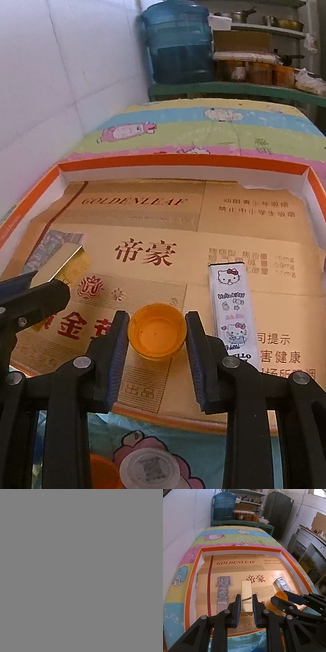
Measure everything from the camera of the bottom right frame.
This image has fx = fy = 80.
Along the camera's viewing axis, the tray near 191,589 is 4.8 in out.
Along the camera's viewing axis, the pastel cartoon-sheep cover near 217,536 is 14.5 in out.
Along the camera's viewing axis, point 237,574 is 7.3 in out.
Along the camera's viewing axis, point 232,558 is 9.3 in out.
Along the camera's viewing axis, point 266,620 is 2.5 in out.
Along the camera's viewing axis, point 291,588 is 7.3 in out.
